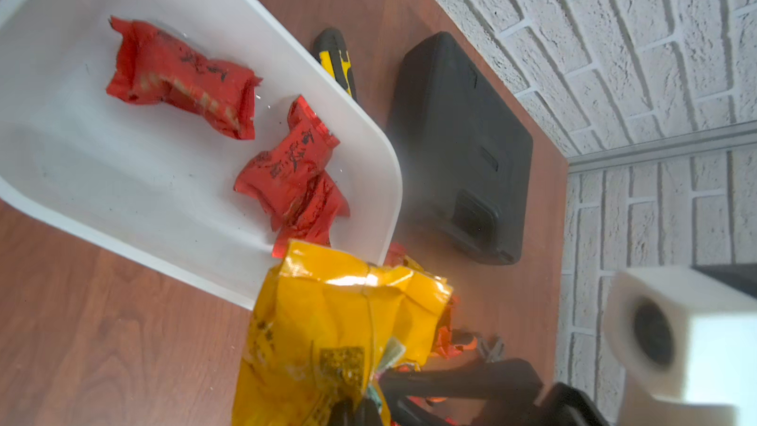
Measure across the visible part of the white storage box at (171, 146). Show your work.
True size ≈ 16.9 cm
Opposite edges: (81, 236), (287, 32)
Size in the image = √((287 - 81)² + (236 - 32)²) = 290 px
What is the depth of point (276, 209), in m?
0.253
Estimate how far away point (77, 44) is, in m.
0.191
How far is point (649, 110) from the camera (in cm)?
58.4
